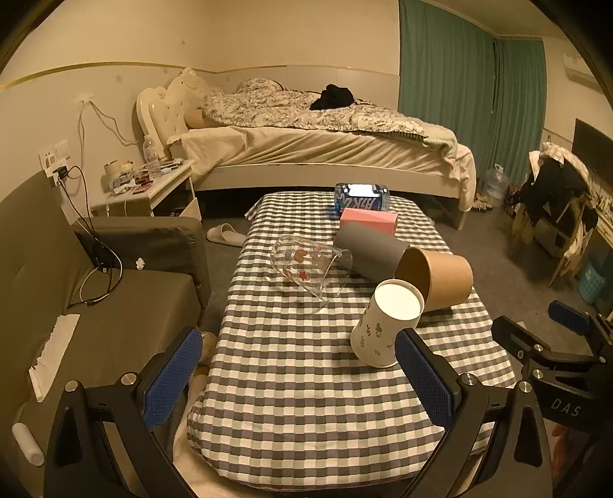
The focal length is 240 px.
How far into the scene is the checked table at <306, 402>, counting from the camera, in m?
Maybe 0.211 m.
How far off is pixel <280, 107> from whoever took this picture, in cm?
147.2 cm, roughly.
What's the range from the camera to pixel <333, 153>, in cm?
Around 121.4 cm.
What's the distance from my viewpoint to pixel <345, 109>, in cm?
147.0 cm, roughly.
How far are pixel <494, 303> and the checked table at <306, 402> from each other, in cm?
I'd say 127.4 cm.
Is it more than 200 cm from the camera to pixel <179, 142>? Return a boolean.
false
